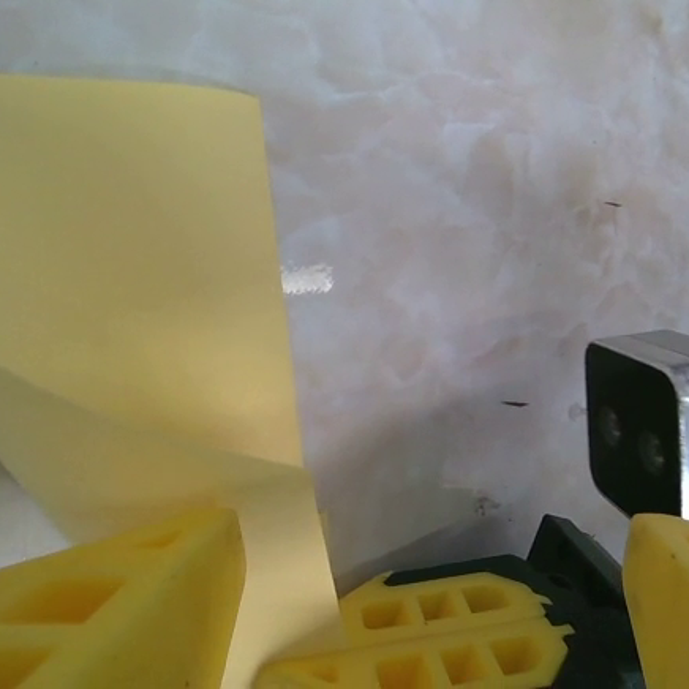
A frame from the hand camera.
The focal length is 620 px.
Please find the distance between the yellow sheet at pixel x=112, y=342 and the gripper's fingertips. about 6.9 centimetres
